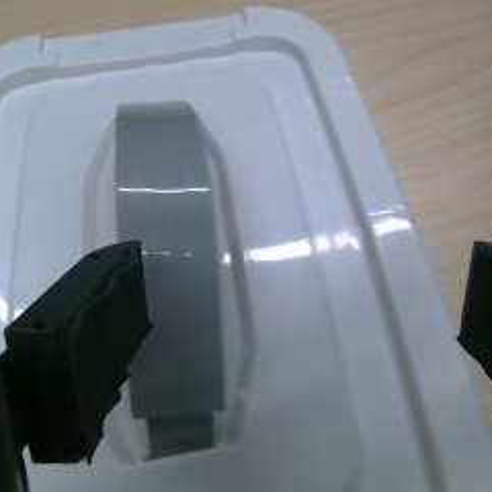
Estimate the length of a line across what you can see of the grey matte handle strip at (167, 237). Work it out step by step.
Real size ≈ 10.8 cm
Edges: (162, 105), (177, 451)
Size in pixels = √((177 - 162)² + (451 - 105)²) = 346 px
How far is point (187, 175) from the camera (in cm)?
12.5
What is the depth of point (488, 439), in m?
0.13
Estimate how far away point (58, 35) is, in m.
0.22
